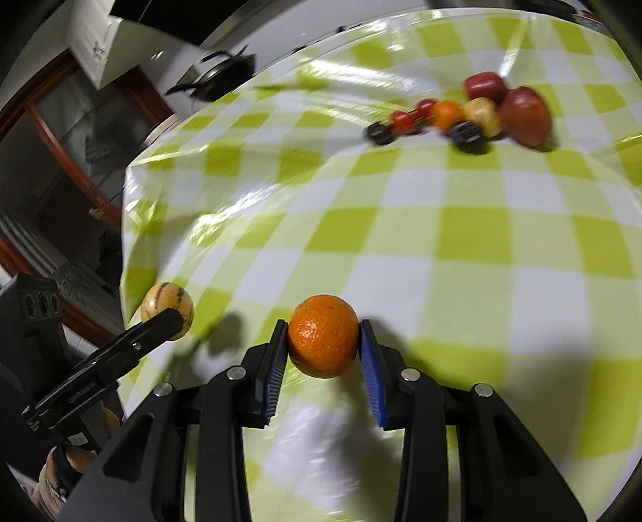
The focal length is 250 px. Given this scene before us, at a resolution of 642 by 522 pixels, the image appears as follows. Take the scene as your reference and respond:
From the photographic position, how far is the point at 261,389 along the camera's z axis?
0.243 ft

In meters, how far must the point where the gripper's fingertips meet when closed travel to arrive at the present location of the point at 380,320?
0.041

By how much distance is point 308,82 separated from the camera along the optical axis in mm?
341

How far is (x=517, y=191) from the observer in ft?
0.499

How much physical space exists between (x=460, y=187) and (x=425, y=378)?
0.176 meters

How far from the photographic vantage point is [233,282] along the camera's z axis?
0.809 feet

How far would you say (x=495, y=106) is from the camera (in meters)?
0.179

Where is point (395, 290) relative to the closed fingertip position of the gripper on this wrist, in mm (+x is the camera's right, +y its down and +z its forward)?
(47, -22, 28)

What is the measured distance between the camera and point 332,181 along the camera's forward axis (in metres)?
0.280

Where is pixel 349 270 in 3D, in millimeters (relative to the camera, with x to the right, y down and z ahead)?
(21, 2, 186)

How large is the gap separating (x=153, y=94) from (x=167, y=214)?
69.30 inches

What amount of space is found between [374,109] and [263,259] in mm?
271

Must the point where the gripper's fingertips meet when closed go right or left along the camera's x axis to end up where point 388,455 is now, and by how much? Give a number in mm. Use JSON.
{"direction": "right", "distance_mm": 33}

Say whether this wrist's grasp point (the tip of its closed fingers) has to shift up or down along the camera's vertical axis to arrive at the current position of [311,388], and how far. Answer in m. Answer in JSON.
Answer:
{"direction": "down", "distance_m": 0.039}

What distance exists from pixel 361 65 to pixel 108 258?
4057 mm

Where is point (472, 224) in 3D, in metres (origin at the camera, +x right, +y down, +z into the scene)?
(0.111, -0.032, 0.157)

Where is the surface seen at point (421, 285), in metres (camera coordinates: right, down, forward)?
(0.064, 0.011, 0.151)

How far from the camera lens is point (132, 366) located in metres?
0.121

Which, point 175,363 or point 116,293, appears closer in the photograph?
point 175,363

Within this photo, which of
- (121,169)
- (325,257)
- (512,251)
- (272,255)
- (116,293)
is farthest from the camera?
(116,293)

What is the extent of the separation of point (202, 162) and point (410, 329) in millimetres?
352

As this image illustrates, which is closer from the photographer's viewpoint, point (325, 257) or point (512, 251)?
point (512, 251)

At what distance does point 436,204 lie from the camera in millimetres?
186

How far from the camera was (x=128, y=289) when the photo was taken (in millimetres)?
322

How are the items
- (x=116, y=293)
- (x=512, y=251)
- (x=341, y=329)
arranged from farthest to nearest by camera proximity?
(x=116, y=293) > (x=512, y=251) > (x=341, y=329)

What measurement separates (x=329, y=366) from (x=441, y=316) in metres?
0.074

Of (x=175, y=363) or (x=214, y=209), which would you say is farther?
(x=214, y=209)
